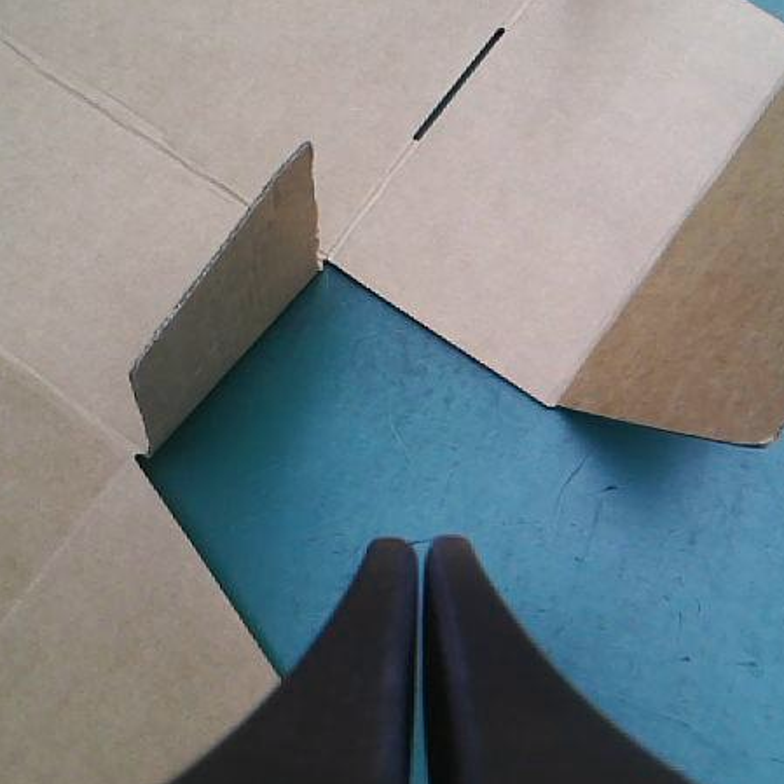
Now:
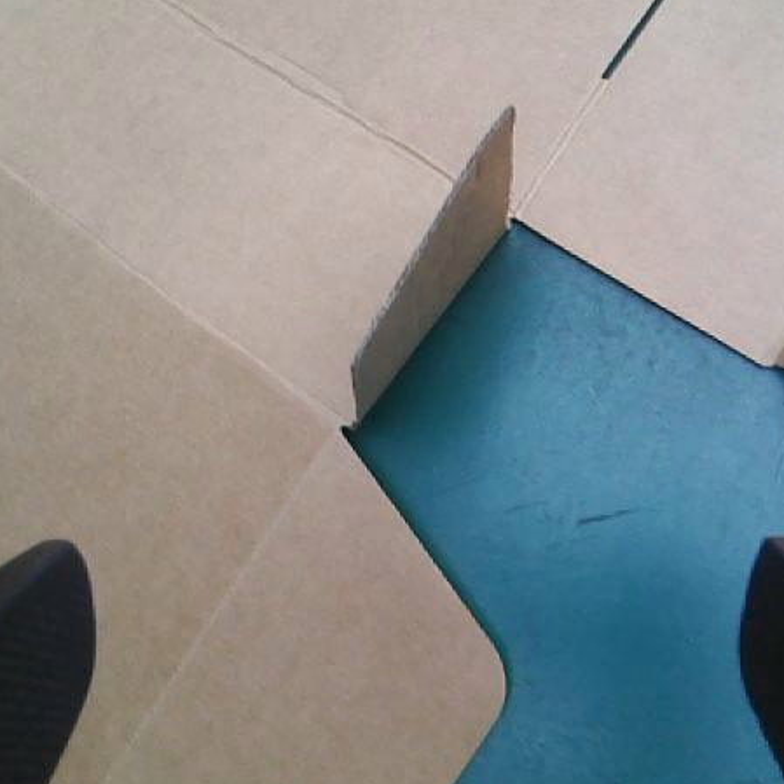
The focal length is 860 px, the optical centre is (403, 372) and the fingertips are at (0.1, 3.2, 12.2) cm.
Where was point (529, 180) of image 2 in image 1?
[343, 226]
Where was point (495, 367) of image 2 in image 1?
[300, 402]
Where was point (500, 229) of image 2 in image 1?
[311, 268]
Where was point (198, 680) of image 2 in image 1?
out of view
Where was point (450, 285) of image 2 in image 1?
[255, 316]
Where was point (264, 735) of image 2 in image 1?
[26, 780]
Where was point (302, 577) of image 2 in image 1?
[81, 610]
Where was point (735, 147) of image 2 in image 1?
[529, 209]
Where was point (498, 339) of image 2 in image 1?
[305, 375]
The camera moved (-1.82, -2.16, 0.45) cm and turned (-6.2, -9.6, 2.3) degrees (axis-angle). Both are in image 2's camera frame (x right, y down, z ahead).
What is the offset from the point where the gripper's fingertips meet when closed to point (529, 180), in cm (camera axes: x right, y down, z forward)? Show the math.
In image 1: (343, 226)
Lens distortion: small
With the camera's turn undone = (343, 226) rotated by (6.2, 9.6, -2.3) degrees = (480, 127)
Shift in y = 127 - 180 = -53 px
Pixels from centre = 127 - 372 = -245 px
Depth = (focal length * move down - pixels from centre * move ahead) / shift = (860 * (-2.16) - (-245) * 0.45) / (-53) = (-1857.6 - (-110.25)) / (-53) = -1747.35 / (-53) = 33.0 cm
Right of the camera = (x - centre x) * depth / focal length = (529 - 403) * 33.0 / 860 = 4.8 cm
Down from the camera = (y - centre y) * depth / focal length = (180 - 372) * 33.0 / 860 = -7.4 cm
From the fingertips = (right, down, depth) - fingertips = (4.8, -7.4, 33.0) - (0.1, 3.2, 12.2) = (4.7, -10.6, 20.8) cm
Would closing now pinch that exact spot? no
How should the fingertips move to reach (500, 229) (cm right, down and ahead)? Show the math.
In image 1: (311, 268)
Lens distortion: small
With the camera's turn undone = (311, 268) rotated by (6.2, 9.6, -2.3) degrees = (449, 173)
Shift in y = 173 - 229 = -56 px
Pixels from centre = 173 - 372 = -199 px
Depth = (focal length * move down - pixels from centre * move ahead) / shift = (860 * (-2.16) - (-199) * 0.45) / (-56) = (-1857.6 - (-89.55)) / (-56) = -1768.05 / (-56) = 31.6 cm
Right of the camera = (x - centre x) * depth / focal length = (500 - 403) * 31.6 / 860 = 3.6 cm
Down from the camera = (y - centre y) * depth / focal length = (229 - 372) * 31.6 / 860 = -5.3 cm
From the fingertips = (right, down, depth) - fingertips = (3.6, -5.3, 31.6) - (0.1, 3.2, 12.2) = (3.5, -8.5, 19.4) cm
Would closing now pinch that exact spot? no
